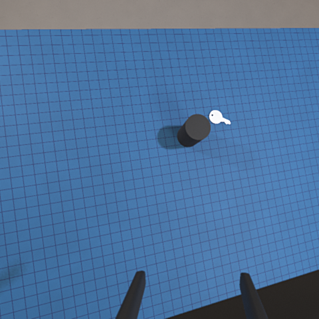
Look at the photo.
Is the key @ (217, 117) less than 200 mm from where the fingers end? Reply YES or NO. NO
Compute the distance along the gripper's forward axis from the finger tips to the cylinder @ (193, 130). 26.6 cm
